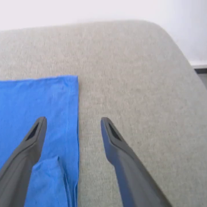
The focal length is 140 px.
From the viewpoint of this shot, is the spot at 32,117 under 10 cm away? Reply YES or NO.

NO

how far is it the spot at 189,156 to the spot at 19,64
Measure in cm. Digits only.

31.9

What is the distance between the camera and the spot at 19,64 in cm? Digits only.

25.3

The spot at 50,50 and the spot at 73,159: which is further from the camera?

spot at 50,50

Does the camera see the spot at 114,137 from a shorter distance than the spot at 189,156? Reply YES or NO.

YES

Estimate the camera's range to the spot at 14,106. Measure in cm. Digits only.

20.3

